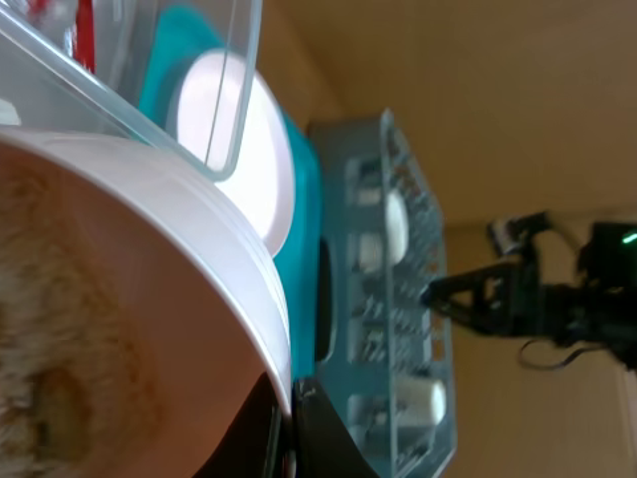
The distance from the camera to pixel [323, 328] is 50.8 cm.
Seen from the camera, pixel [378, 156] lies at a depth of 54.5 cm.
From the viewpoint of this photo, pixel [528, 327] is 40.8 cm away.
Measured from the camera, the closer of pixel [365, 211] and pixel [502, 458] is pixel [365, 211].
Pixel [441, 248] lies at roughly 96.7 cm from the camera.
